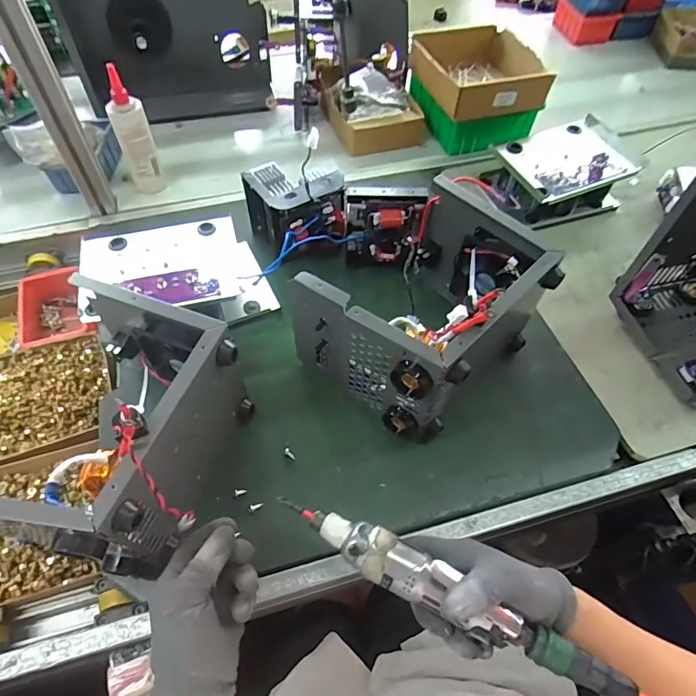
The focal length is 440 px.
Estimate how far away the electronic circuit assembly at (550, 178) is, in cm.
71.6
